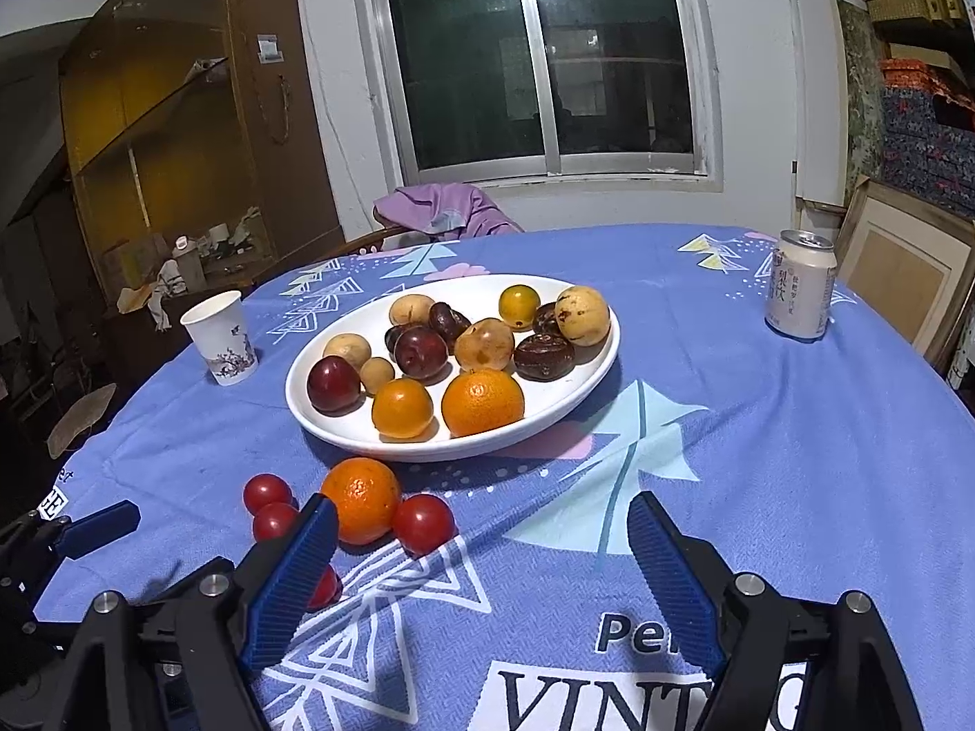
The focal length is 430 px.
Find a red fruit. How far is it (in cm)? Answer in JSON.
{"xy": [273, 519], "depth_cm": 19.8}
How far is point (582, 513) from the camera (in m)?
0.208
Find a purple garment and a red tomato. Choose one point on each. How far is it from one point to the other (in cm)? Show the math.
Purple garment: pixel (453, 211), depth ≈ 110.9 cm
Red tomato: pixel (422, 519), depth ≈ 19.3 cm
Offset in the image plane ≈ 54.7 cm
Depth offset = 110.9 - 19.3 = 91.6 cm
Distance = sqrt(offset in the image plane^2 + depth offset^2) = sqrt(54.7^2 + 91.6^2) = 106.7 cm
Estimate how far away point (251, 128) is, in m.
0.933
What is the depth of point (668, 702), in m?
0.118
